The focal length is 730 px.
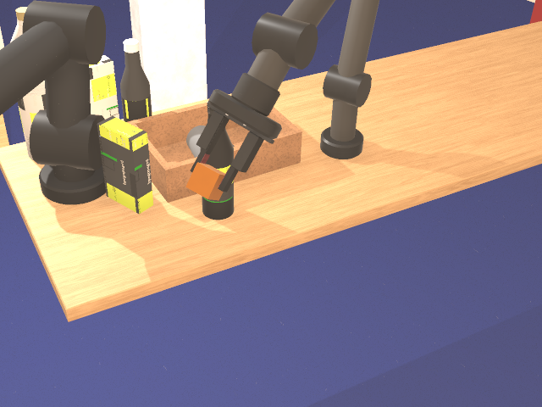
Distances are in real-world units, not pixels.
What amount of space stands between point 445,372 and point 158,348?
2.756 feet

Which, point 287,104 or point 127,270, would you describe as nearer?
point 127,270

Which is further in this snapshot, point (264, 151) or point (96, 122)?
point (264, 151)

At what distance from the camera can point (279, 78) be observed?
110.0cm

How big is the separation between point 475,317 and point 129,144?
4.714 feet

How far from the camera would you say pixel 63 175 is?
138.8 cm

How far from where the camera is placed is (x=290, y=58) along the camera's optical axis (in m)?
1.079

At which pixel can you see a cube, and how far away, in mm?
(206, 181), 1121 mm

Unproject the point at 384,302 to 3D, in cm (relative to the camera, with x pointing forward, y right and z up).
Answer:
(236.3, 36.2, -31.6)

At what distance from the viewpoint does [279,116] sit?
1537 mm

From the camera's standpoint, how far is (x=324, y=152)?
155.6 centimetres

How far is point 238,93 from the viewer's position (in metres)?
1.099

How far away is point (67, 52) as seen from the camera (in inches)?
49.89

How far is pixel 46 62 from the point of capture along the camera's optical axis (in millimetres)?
1222

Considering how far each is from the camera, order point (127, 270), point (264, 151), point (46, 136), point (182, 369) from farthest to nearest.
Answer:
point (182, 369) → point (264, 151) → point (46, 136) → point (127, 270)

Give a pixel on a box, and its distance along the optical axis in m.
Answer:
[125,164], 1.327 m

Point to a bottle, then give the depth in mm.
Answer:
[135, 85], 1476 mm

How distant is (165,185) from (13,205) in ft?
5.029

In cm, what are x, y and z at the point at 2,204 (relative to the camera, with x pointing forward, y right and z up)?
(272.4, -100.3, -0.5)

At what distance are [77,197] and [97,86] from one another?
0.877ft
